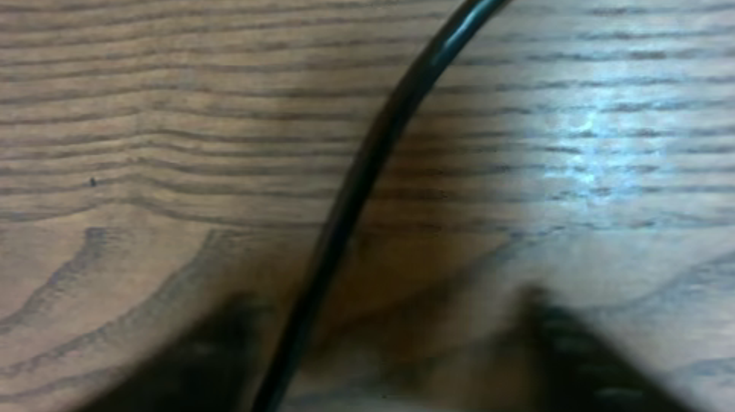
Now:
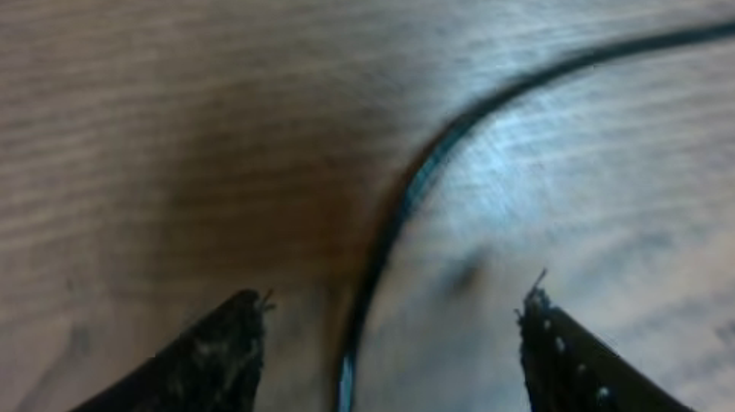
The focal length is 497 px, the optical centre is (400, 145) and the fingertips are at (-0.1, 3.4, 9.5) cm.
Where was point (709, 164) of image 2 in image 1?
out of view
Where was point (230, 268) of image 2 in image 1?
[257, 194]
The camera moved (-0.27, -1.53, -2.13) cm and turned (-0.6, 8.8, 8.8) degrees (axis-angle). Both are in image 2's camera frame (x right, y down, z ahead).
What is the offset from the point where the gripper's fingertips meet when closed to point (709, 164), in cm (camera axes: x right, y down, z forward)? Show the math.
Match in image 1: out of view, so can't triangulate
Depth by eye ≈ 12.4 cm
Right of the camera = (x - centre x) · depth / focal length = (709 - 400) · 12.4 / 497 = 7.7 cm
Down from the camera = (y - centre y) · depth / focal length = (164 - 145) · 12.4 / 497 = 0.5 cm
Offset = (right, down, depth) - fingertips = (7.7, 0.5, 12.4) - (-0.1, 3.4, 9.5) = (7.8, -2.9, 2.9) cm
Would closing now pinch that exact spot? no
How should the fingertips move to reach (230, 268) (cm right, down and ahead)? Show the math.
Match in image 1: (257, 194)
Lens distortion: small
Corrected for the turn = (257, 194) rotated by (0.6, -8.8, -8.8) degrees = (180, 220)
Parallax in x = 180 - 230 = -50 px
Pixels from centre = 180 - 400 = -220 px
Depth = (focal length · move right - pixels from centre · move ahead) / parallax = (497 · (-0.27) - (-220) · (-2.13)) / (-50) = (-134.19 - 468.6) / (-50) = -602.79 / (-50) = 12.1 cm
Right of the camera = (x - centre x) · depth / focal length = (230 - 400) · 12.1 / 497 = -4.1 cm
Down from the camera = (y - centre y) · depth / focal length = (268 - 145) · 12.1 / 497 = 3.0 cm
Offset = (right, down, depth) - fingertips = (-4.1, 3.0, 12.1) - (-0.1, 3.4, 9.5) = (-4.0, -0.4, 2.6) cm
Would closing now pinch that exact spot? no
